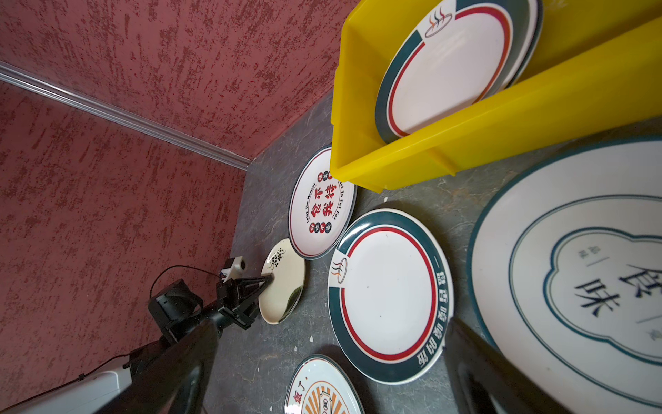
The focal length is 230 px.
Which way should the yellow plastic bin at (589,87) slide to reach the nearer side edge of the photo, right or left? Answer: Right
Suppose a fan blew on the yellow plastic bin at (589,87) from the side that faces away from the centre of the picture. Which way would it get pushed, right or left? Answer: Left
